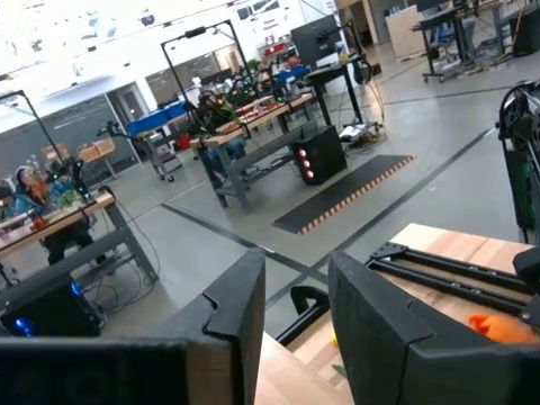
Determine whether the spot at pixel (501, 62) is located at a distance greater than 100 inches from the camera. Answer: yes
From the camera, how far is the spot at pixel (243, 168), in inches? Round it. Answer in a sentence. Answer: The spot at pixel (243, 168) appears at a camera distance of 152 inches.
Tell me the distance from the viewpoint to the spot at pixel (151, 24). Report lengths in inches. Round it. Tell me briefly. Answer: The spot at pixel (151, 24) sits 209 inches from the camera.
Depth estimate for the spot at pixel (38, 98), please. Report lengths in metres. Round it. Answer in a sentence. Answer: The distance from the camera to the spot at pixel (38, 98) is 4.94 metres.
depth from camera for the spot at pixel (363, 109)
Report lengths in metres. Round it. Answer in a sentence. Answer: The distance from the camera to the spot at pixel (363, 109) is 5.31 metres.
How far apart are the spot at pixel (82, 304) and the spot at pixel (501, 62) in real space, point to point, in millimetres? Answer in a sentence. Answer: The spot at pixel (501, 62) lies at a distance from the spot at pixel (82, 304) of about 6193 millimetres.
